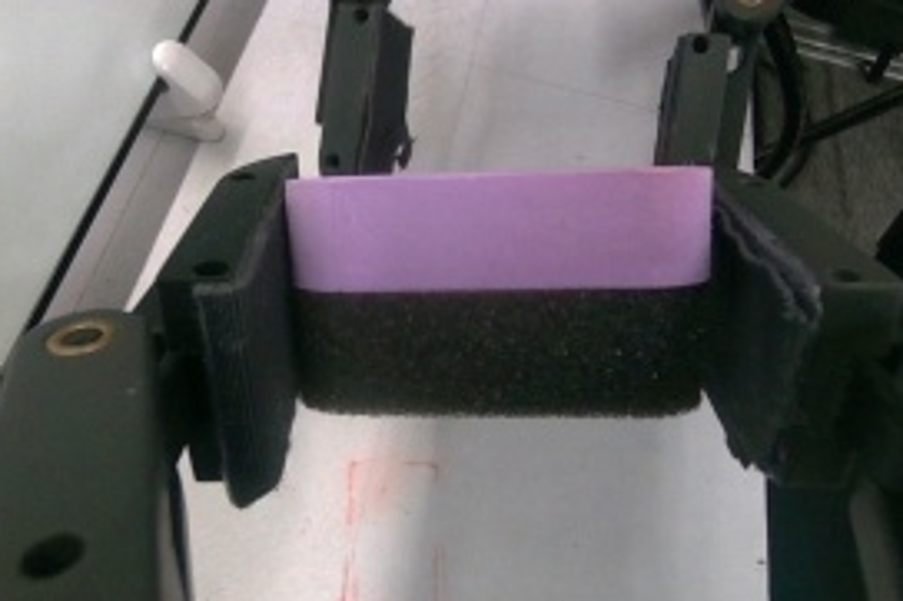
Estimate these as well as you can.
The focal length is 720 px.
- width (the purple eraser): 1.4 cm
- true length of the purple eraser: 5.1 cm
